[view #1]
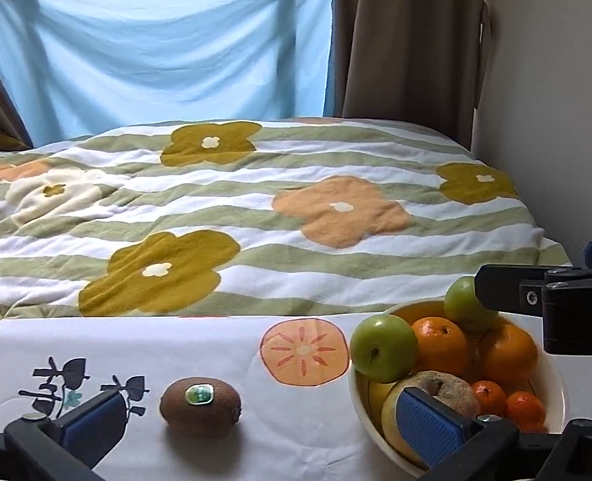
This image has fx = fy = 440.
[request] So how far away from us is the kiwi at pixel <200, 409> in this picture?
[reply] About 29.8 cm
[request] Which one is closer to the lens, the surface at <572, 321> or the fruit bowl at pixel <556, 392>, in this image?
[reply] The surface at <572, 321>
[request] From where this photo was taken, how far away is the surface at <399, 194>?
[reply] About 100.2 cm
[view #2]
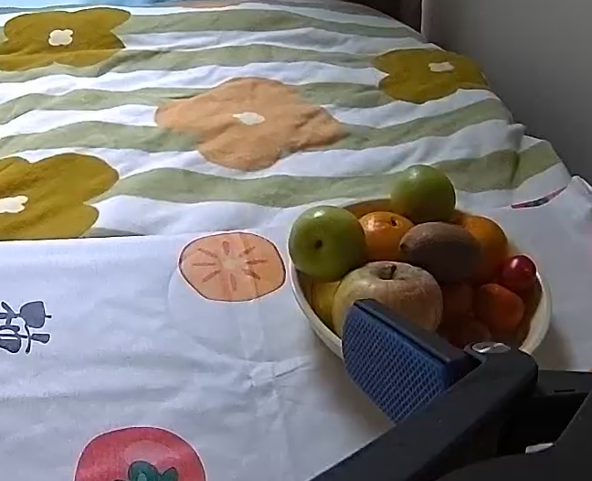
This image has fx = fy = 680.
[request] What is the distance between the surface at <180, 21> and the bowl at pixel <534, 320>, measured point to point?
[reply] About 105.9 cm
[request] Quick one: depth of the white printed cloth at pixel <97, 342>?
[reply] About 45.3 cm
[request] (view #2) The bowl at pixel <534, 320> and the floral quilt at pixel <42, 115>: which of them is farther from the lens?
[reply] The floral quilt
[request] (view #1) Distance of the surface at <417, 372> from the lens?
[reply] About 33.4 cm
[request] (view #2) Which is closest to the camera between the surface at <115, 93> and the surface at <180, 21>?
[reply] The surface at <115, 93>
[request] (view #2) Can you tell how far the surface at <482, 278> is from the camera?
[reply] About 50.0 cm
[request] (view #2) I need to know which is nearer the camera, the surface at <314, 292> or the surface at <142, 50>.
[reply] The surface at <314, 292>
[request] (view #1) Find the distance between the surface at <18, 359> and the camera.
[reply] About 36.0 cm
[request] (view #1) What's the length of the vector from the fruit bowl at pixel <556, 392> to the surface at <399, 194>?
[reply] About 72.2 cm
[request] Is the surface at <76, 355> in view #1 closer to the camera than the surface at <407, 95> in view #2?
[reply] Yes
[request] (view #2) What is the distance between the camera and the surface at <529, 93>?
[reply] About 134.7 cm
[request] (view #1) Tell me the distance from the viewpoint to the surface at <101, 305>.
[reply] About 68.5 cm
